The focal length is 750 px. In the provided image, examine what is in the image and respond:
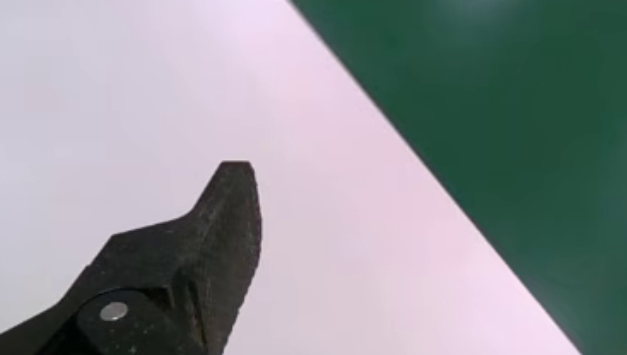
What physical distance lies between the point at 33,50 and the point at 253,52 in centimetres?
17.4

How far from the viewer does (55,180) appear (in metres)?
0.594

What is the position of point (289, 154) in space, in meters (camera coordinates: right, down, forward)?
(-0.017, -0.019, 0.618)

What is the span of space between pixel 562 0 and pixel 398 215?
31.1cm

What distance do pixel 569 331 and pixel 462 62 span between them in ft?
0.871

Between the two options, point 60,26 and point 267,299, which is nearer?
point 267,299

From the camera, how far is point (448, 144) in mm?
636

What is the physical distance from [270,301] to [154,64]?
23.1 cm

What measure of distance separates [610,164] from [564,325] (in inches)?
6.41

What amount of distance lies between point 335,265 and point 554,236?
0.183m

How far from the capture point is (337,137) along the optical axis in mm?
628

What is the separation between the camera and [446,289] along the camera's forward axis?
1.858ft

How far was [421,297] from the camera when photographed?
1.845ft

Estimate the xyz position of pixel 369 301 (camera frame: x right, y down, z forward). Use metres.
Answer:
(0.043, 0.092, 0.560)

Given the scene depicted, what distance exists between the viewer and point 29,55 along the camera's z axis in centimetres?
64.6

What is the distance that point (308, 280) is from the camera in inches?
22.23

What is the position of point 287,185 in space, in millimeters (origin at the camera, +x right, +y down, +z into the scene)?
(-18, 6, 604)

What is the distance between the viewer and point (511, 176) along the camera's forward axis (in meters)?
0.625

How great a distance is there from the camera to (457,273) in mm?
573
